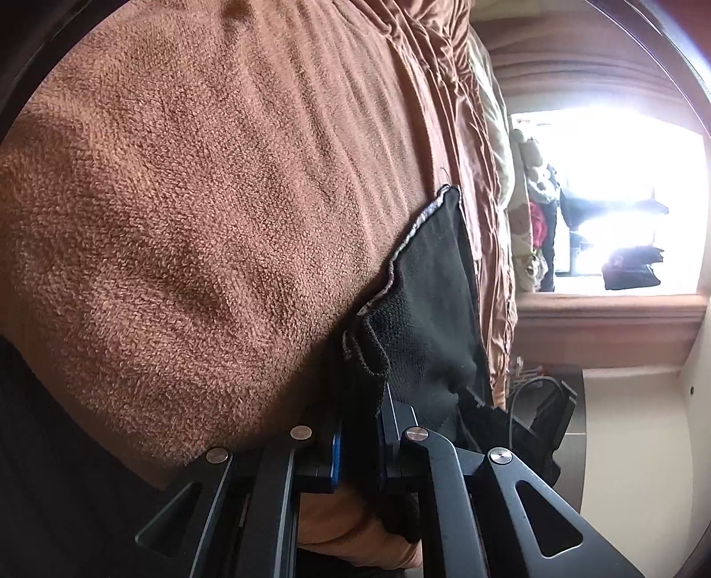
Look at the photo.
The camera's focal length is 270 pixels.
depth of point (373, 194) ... 15 cm
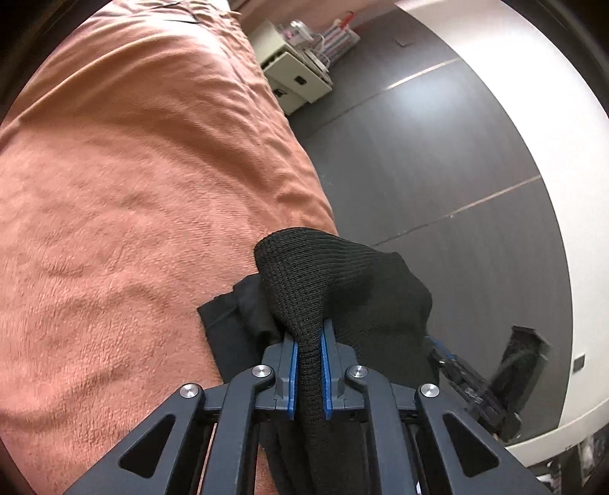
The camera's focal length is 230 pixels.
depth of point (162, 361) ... 10 cm
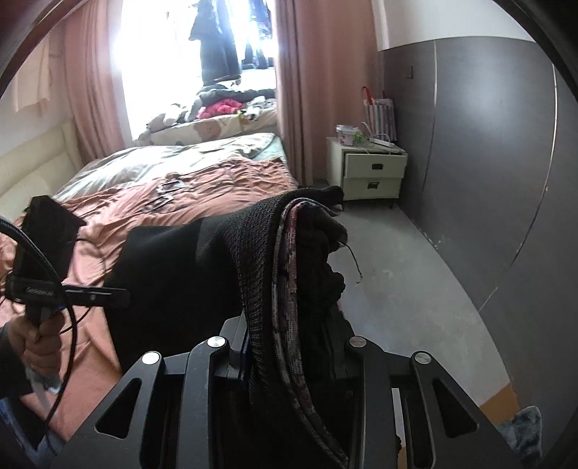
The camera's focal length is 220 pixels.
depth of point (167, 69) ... 129 cm
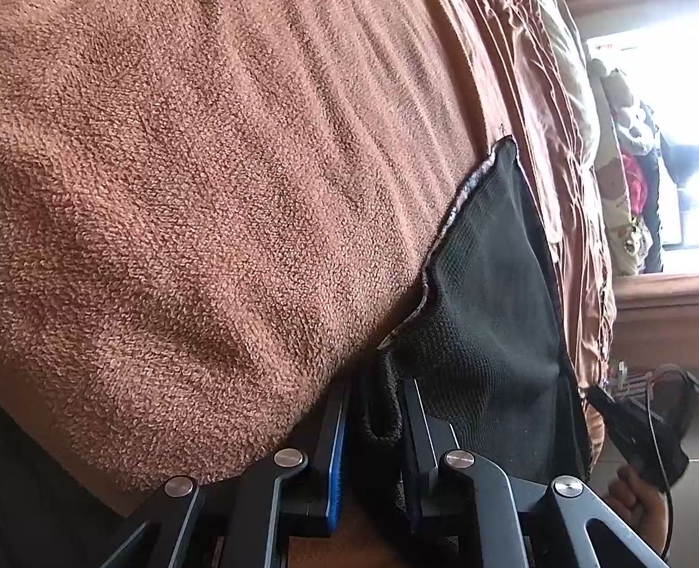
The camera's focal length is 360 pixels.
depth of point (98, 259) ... 6 cm
